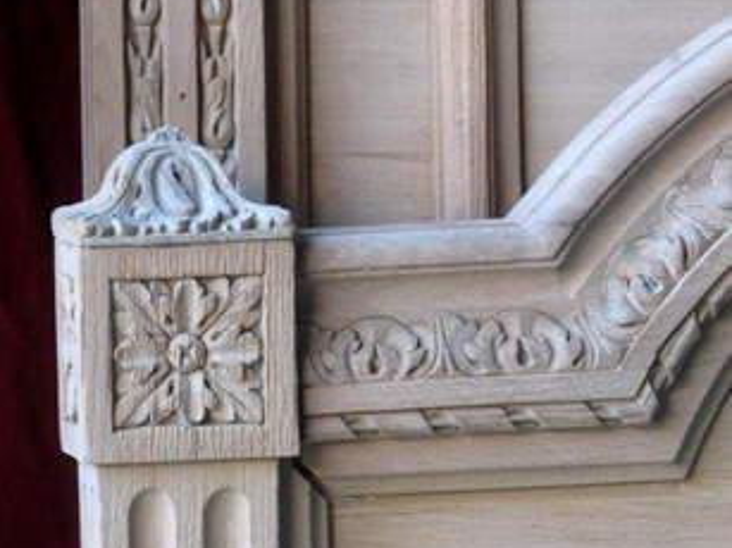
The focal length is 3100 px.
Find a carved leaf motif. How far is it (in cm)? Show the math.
Position in the image: (168, 196)
Opposite edges: (56, 213), (284, 210)
Apparent span = √((284 - 56)² + (213 - 210)²) = 228 px
True span ≈ 8.5 cm
Distance = focal length · true span / apparent span = 3100 · 8.5 / 228 = 115.6 cm
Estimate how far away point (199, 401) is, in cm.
115.7
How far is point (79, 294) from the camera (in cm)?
115.2
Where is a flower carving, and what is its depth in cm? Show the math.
Position in the image: (189, 351)
Opposite edges: (115, 377), (258, 325)
Apparent span = √((258 - 115)² + (377 - 325)²) = 152 px
True span ≈ 5.7 cm
Distance = focal length · true span / apparent span = 3100 · 5.7 / 152 = 116.2 cm
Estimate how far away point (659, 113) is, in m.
1.176
